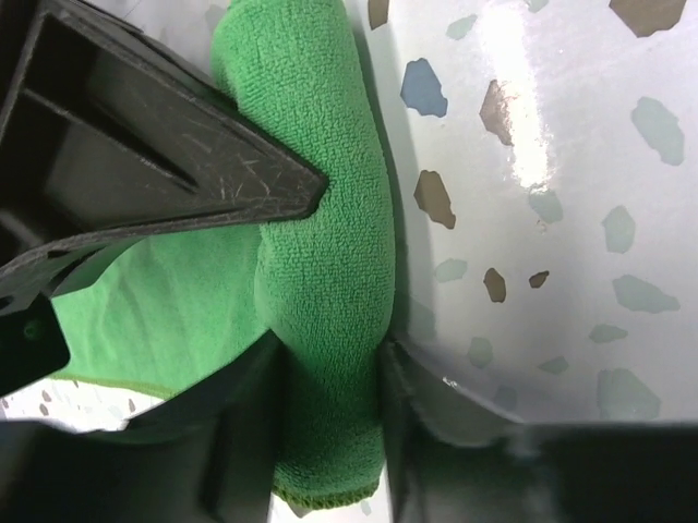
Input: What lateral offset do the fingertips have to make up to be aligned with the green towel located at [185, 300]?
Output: 7.5cm to the left
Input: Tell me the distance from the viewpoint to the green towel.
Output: 20.8cm
